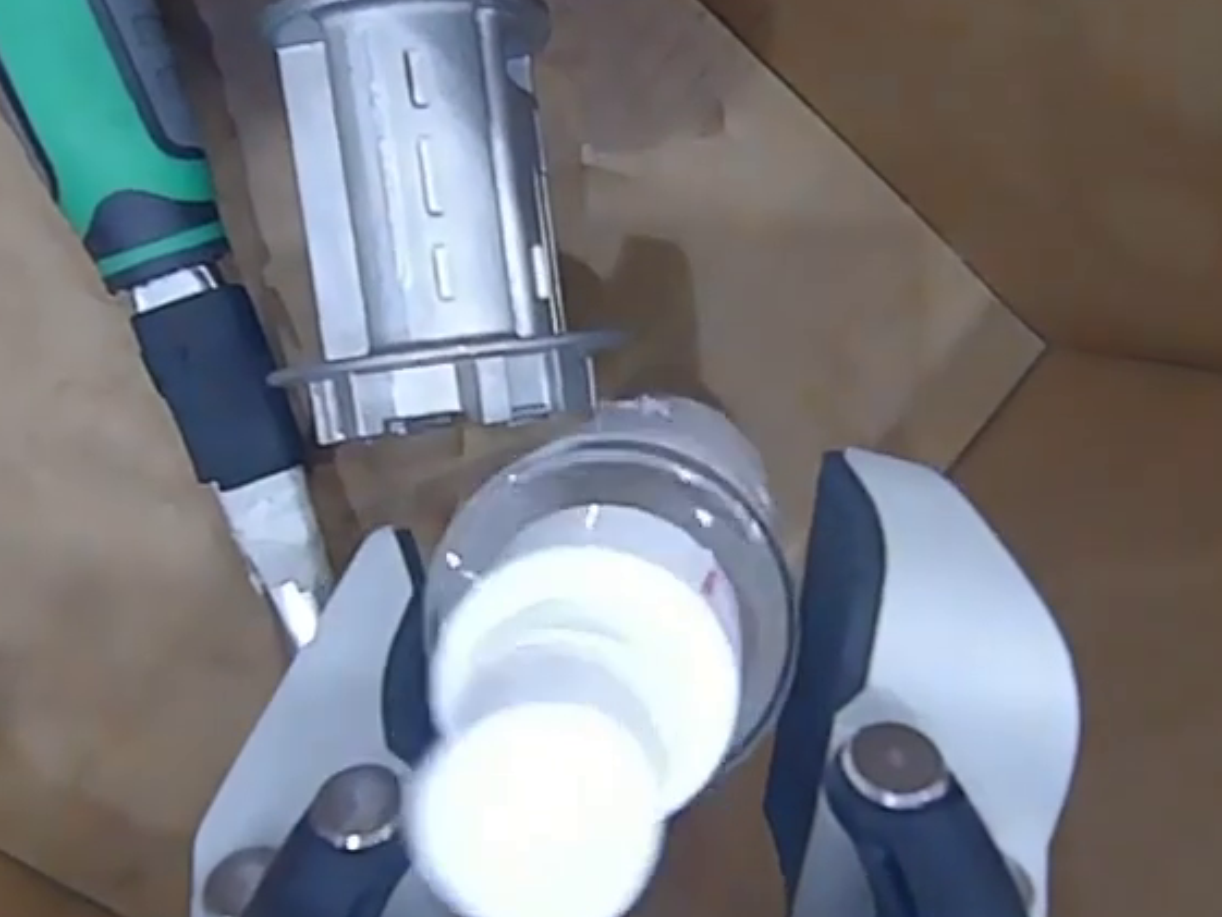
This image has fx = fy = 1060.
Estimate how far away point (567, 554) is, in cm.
8.8
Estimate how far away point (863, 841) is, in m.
0.085
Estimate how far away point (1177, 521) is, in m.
0.169
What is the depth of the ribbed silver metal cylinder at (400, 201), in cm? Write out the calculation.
True size ≈ 3.7 cm
Edges: (300, 213), (547, 186)
Size in the image = √((547 - 300)² + (213 - 186)²) = 248 px
Distance = focal length · true size / size in the image = 1060 · 3.7 / 248 = 15.8 cm
